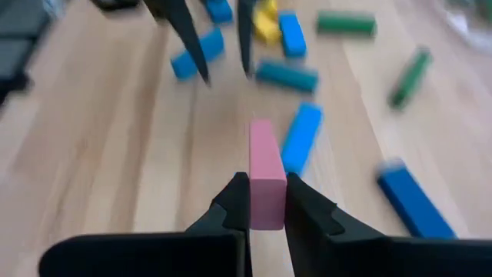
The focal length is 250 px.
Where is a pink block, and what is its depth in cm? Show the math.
Location: (267, 173)
Edges: (250, 175), (285, 175)
Span in the image = 285 - 250 = 35 px
Physical span: about 1.4 cm
Depth = focal length * physical span / span in the image = 250 * 1.4 / 35 = 10.0 cm
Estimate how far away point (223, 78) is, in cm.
30.4
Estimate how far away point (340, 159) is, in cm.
24.1
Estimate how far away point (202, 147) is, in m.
0.256
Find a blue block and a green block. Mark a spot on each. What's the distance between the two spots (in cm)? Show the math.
Blue block: at (417, 211), depth: about 19.9 cm
Green block: at (335, 21), depth: about 32.8 cm
Difference in the image plane: about 21.5 cm
Depth difference = 32.8 - 19.9 = 12.9 cm
Distance = sqrt(difference in the image plane^2 + depth difference^2) = sqrt(21.5^2 + 12.9^2) = 25.1 cm
